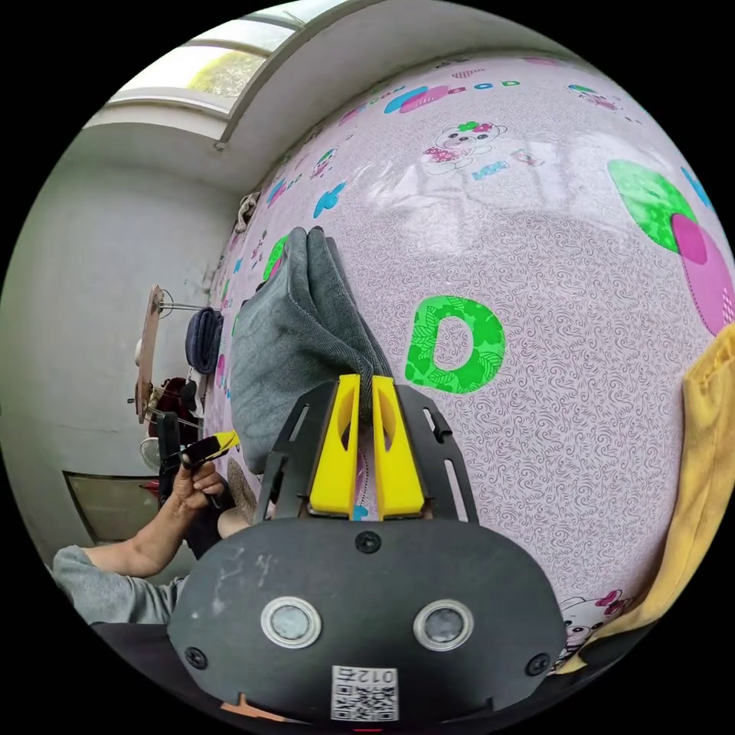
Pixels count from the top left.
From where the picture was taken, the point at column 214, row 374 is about 704 millimetres away.
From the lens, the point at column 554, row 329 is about 107 millimetres away.
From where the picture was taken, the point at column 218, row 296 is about 920 millimetres away.
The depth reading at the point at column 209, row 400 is 741 millimetres.
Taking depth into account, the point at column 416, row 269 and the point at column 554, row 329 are 127 millimetres apart.
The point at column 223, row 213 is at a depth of 1052 millimetres.
